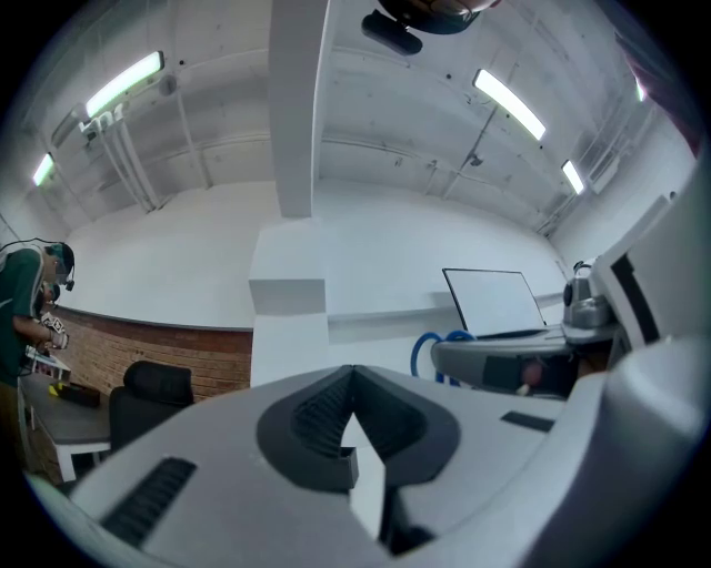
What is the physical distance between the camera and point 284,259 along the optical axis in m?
0.89

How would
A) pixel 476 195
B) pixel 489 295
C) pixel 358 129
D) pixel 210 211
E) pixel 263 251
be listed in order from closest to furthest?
pixel 263 251 < pixel 489 295 < pixel 210 211 < pixel 358 129 < pixel 476 195

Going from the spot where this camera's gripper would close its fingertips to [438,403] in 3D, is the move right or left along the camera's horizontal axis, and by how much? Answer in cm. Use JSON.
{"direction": "right", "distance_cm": 2.7}

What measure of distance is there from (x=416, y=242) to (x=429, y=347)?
2.995ft

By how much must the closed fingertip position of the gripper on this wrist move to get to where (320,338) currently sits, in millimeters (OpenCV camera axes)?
(-194, 242, 745)

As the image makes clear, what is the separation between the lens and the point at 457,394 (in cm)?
6.2

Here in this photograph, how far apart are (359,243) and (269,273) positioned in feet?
2.40

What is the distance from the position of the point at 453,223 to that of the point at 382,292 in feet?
4.83

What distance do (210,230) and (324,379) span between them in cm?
173.1

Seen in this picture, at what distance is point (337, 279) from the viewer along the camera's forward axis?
1.10m

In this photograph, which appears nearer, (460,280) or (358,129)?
(460,280)

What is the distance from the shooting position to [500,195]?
81.15 inches

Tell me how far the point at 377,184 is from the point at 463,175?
3.875ft

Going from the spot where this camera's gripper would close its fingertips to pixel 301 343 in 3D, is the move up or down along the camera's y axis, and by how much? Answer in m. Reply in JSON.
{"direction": "down", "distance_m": 0.261}

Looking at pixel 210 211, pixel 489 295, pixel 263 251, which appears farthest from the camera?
pixel 210 211

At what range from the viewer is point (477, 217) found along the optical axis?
2.10 metres

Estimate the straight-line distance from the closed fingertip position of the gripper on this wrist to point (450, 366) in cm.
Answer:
6.0

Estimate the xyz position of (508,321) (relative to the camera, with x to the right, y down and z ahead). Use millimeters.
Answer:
(1182, 292, 1012)

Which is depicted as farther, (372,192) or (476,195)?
(476,195)

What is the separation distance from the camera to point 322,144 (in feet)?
4.70

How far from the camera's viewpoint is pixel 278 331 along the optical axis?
0.83 metres

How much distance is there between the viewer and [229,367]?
2.730ft

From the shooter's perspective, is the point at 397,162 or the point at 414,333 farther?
the point at 397,162

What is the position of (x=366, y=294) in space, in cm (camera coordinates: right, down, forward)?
(6.9, 7.1, 107.4)

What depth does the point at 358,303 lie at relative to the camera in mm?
1031

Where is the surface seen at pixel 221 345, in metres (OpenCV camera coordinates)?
(-0.871, 0.405, 0.882)

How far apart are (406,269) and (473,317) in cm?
59.7
